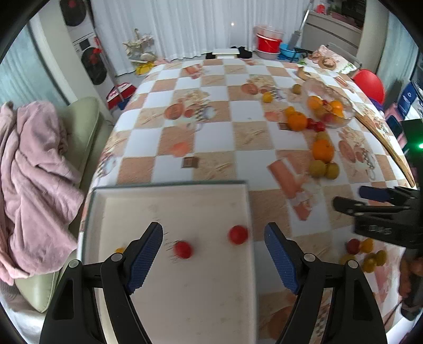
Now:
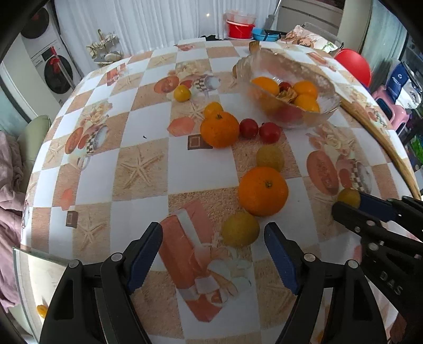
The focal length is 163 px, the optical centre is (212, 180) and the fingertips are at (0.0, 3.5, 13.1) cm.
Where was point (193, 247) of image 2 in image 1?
[293, 176]
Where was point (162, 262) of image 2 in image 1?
[277, 183]
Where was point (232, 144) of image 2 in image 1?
[302, 130]
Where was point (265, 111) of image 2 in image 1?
[316, 115]
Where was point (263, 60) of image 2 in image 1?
[312, 85]
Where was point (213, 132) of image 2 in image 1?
[296, 122]
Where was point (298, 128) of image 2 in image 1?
[333, 126]
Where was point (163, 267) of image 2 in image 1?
[278, 186]
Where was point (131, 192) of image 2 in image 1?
[249, 146]
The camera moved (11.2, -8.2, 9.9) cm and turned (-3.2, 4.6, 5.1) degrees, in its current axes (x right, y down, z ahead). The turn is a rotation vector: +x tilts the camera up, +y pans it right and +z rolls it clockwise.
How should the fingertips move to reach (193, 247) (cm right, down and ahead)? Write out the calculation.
Match in image 1: (293, 176)
Lens distortion: too large to triangulate
Depth by eye ≈ 12.3 cm
Right of the camera ≈ -1.6 cm
Down from the camera ≈ 5.4 cm
From the fingertips = (right, down, depth) - fingertips = (-1.6, 5.4, 12.3) - (0.0, 3.5, 13.1) = (-1.6, 1.9, -0.8) cm
Between the fingers? maybe
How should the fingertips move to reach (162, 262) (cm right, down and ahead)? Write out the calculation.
Match in image 1: (277, 183)
Lens distortion: too large to triangulate
Depth by eye ≈ 11.8 cm
Right of the camera ≈ -4.1 cm
Down from the camera ≈ 6.7 cm
From the fingertips = (right, down, depth) - fingertips = (-4.1, 6.7, 11.8) - (0.0, 3.5, 13.1) = (-4.1, 3.2, -1.3) cm
Between the fingers? no
